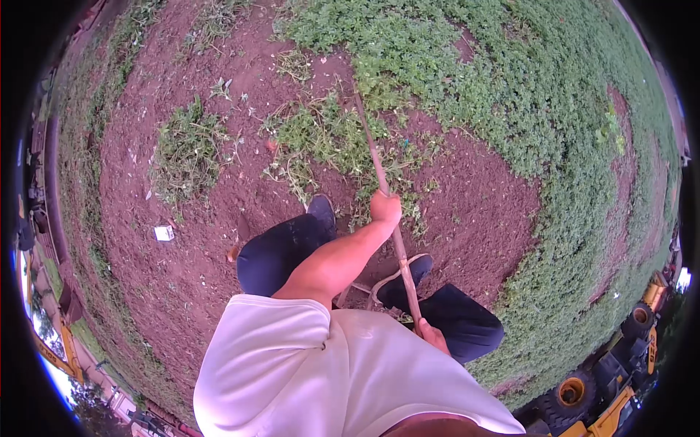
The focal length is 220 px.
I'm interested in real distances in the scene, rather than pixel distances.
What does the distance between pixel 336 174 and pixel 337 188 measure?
48 mm

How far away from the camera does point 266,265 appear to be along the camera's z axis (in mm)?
335

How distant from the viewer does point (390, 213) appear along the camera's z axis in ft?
1.679

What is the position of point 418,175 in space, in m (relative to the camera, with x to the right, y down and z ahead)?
(0.213, -0.139, 0.731)

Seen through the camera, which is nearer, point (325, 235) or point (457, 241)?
point (325, 235)

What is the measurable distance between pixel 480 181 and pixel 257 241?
30.71 inches

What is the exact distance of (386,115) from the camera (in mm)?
676

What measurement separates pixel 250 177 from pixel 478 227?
0.907 m

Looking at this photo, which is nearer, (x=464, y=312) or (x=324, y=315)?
(x=324, y=315)

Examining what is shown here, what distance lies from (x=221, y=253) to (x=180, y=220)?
259 millimetres

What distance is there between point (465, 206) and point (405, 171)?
0.288 metres

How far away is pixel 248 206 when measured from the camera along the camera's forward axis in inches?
30.47

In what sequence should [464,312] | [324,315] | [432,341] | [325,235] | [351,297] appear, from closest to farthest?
[324,315]
[432,341]
[464,312]
[325,235]
[351,297]

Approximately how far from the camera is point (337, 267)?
0.364m

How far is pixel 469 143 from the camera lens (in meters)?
0.723

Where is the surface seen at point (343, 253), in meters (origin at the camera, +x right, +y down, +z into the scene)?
(-0.021, 0.066, 0.391)

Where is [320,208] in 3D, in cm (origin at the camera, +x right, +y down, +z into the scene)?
(-11.8, -2.8, 74.4)

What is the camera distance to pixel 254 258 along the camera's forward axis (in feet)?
1.139

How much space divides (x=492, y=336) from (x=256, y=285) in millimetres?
586

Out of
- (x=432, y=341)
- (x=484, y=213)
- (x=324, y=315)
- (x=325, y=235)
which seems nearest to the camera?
(x=324, y=315)

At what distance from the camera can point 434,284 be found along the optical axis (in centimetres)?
90.1

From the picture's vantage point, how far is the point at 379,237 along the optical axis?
474mm
